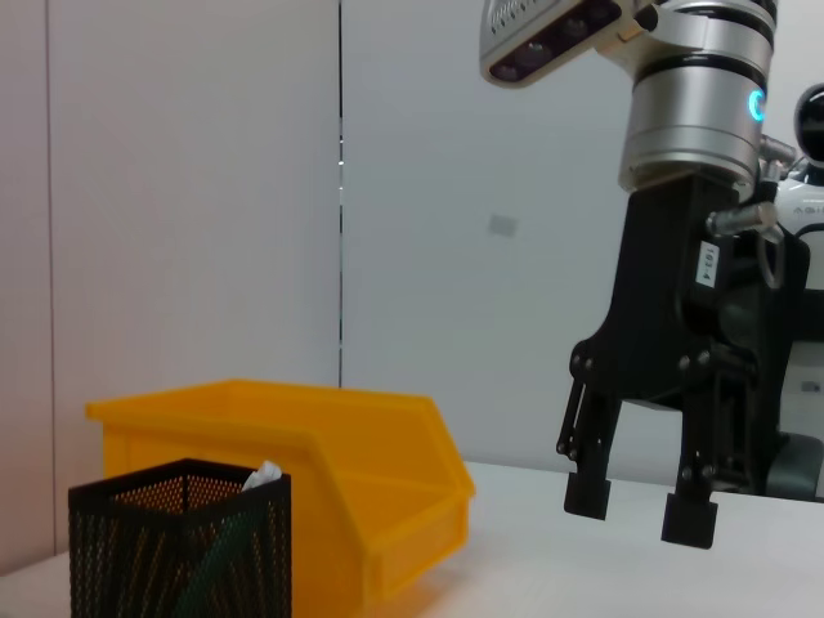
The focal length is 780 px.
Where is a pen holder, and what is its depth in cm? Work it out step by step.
Position in the image: (182, 547)
Edge pixels: (70, 538), (290, 538)
Size in the image = 290 - 70 = 220 px
Physical size ~ 9.6 cm
Depth = focal length * physical size / size in the image = 780 * 9.6 / 220 = 34.0 cm
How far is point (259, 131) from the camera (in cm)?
78.9
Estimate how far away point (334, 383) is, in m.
0.930
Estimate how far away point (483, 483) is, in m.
0.779
